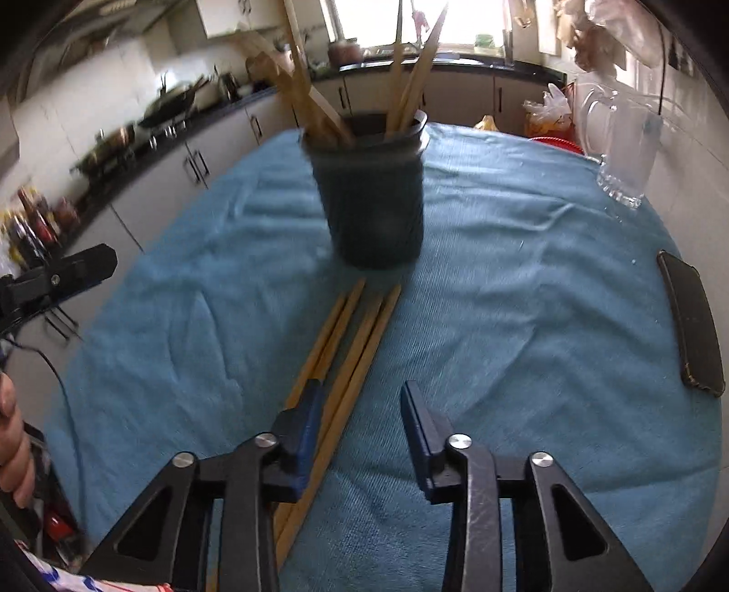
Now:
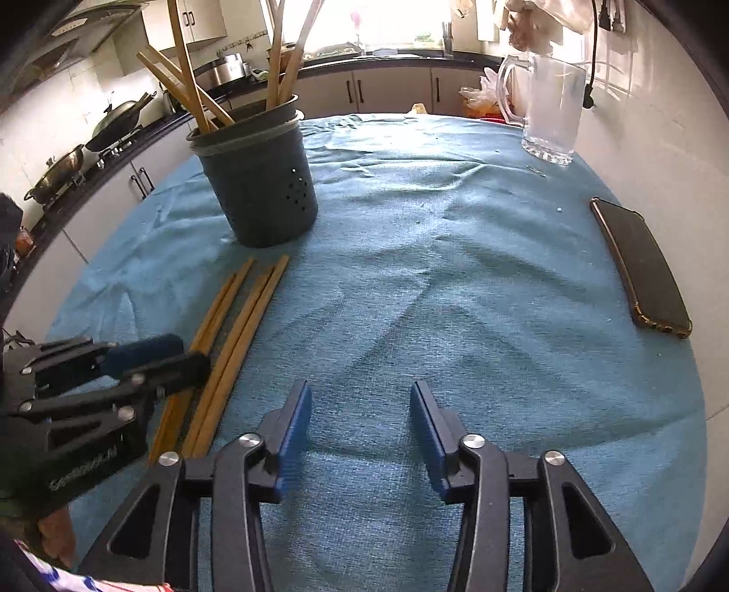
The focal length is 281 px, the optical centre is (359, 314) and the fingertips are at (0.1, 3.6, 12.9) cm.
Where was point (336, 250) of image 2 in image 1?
[447, 285]
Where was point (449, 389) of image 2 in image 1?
[547, 434]
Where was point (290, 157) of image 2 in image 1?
[412, 183]
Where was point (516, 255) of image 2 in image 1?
[602, 308]
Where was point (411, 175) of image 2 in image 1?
[508, 208]
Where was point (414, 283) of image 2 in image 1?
[521, 330]
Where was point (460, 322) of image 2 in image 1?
[558, 373]
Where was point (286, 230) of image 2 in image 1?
[396, 256]
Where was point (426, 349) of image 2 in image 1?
[530, 396]
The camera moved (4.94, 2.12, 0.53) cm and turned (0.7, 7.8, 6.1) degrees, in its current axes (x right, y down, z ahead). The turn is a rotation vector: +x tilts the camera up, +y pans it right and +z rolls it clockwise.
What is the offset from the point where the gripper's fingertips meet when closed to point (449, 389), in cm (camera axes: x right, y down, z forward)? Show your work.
Same point in image 1: (547, 434)
Lens distortion: too large to triangulate
Depth ≈ 12.5 cm
Right of the camera ≈ 4.3 cm
Down from the camera ≈ 3.5 cm
From the fingertips = (right, down, depth) - fingertips = (4.3, 3.5, 12.5) - (0.1, 3.6, 12.9) = (4.2, -0.1, -0.4) cm
Would the fingertips close on that exact spot? maybe
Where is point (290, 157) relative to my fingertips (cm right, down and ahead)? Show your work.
Same point in image 1: (412, 183)
Lens distortion: too large to triangulate
Depth ≈ 15.8 cm
Right of the camera ≈ -4.5 cm
Down from the camera ≈ -10.3 cm
From the fingertips = (right, down, depth) - fingertips = (-4.5, -10.3, 15.8) - (0.1, 3.6, 12.9) = (-4.6, -13.9, 2.9) cm
Would the fingertips close on that exact spot? no
